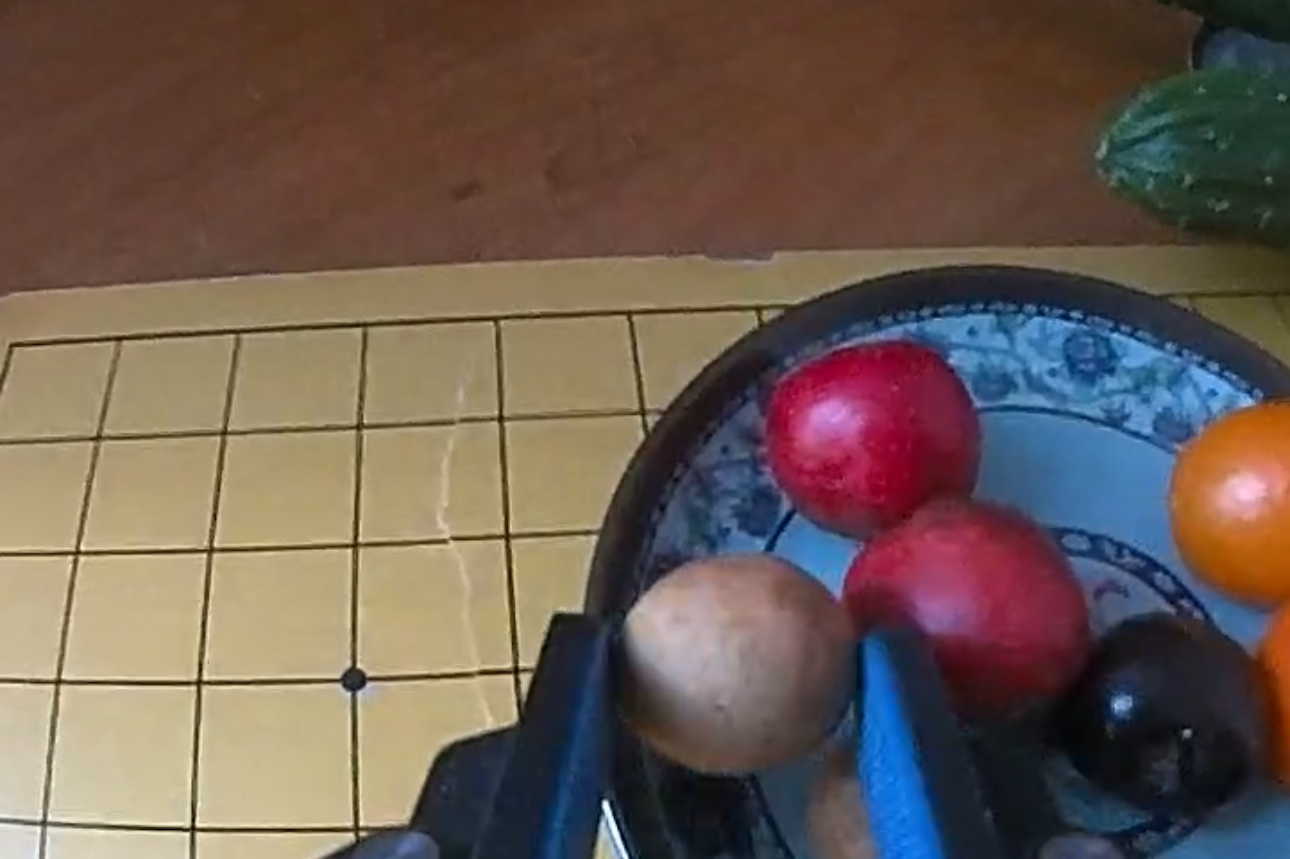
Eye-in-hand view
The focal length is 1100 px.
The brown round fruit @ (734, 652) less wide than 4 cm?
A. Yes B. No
A
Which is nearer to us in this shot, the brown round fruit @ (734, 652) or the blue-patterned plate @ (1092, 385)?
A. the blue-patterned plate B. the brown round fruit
B
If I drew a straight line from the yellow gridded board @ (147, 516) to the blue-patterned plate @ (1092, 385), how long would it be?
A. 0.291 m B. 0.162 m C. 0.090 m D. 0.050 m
B
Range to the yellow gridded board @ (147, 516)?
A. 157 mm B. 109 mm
A
